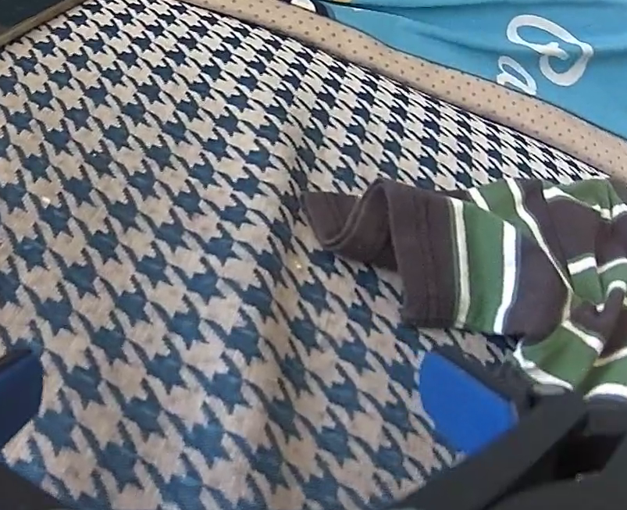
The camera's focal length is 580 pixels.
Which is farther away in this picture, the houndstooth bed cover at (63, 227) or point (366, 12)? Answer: point (366, 12)
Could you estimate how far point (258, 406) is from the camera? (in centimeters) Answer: 21
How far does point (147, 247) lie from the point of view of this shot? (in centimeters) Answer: 25
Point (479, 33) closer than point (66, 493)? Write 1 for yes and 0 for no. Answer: 0
